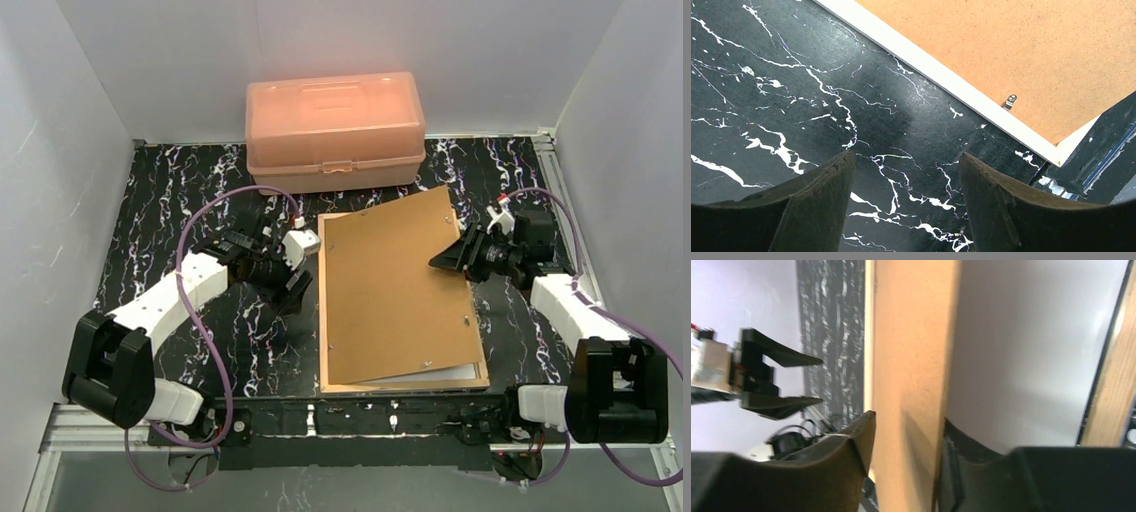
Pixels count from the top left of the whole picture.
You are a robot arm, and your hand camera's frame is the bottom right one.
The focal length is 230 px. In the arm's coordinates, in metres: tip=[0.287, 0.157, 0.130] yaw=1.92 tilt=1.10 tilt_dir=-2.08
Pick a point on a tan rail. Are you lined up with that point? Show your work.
Tan rail: pixel (1111, 380)
Spot straight below the gripper: (998, 396)
Error right in the image ≈ 0.083 m
Error up in the image ≈ 0.021 m
Image right, in the arm's axes = (cos(yaw), sin(yaw)) = (cos(1.92), sin(1.92)) = (-0.342, 0.940)
Image up, in the arm's axes = (-sin(yaw), cos(yaw)) = (-0.940, -0.342)
Move = error right * image right + error up * image up = 0.083 * (-0.342, 0.940) + 0.021 * (-0.940, -0.342) = (-0.048, 0.071) m
Target = tip + move = (0.287, 0.157) + (-0.048, 0.071) = (0.239, 0.228) m
Length of the move = sqrt((-0.048)^2 + 0.071^2) = 0.086 m
Lined up (within 0.02 m)? 0.086 >= 0.02, so no
